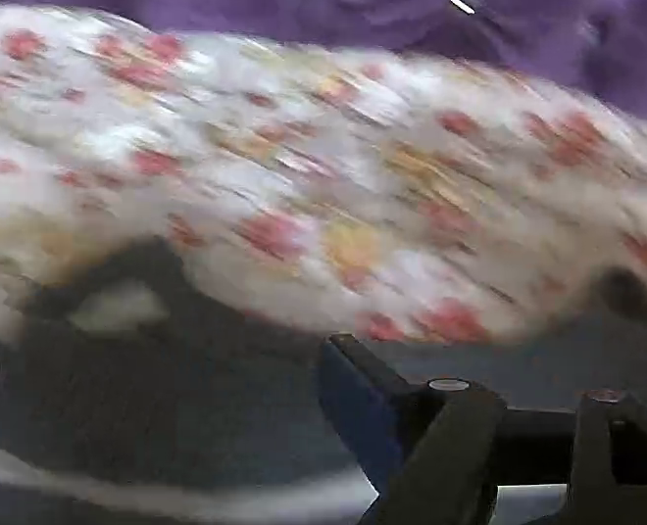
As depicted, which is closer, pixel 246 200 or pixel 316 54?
pixel 246 200

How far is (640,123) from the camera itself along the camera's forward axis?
427 mm

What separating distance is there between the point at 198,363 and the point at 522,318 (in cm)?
13.6

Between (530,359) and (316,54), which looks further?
(316,54)

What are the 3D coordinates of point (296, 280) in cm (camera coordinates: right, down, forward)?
(-1.0, 0.7, 28.1)

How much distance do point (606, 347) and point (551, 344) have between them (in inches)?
0.83

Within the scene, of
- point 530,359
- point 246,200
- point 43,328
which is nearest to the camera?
point 43,328

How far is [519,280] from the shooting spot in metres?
0.306

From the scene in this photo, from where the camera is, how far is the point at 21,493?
0.179 meters

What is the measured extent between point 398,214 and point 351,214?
2.4 cm

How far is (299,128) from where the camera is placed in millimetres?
361

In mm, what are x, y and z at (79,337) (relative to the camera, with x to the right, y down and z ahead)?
(-77, 25, 224)

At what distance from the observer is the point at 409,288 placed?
29.0cm

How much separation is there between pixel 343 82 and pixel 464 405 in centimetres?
31.3

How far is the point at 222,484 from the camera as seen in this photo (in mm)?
197

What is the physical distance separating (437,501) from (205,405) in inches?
5.74

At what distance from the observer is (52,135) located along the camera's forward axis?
1.044 feet

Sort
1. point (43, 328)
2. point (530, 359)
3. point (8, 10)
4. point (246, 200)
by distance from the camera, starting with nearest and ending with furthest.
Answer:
point (43, 328) → point (530, 359) → point (246, 200) → point (8, 10)

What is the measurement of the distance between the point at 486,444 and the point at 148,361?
0.497 feet

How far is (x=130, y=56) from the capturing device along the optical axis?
0.378m

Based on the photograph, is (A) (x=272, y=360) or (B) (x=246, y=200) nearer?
(A) (x=272, y=360)

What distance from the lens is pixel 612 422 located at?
9.7 centimetres

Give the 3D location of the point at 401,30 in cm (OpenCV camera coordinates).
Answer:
(4.8, -13.1, 40.6)
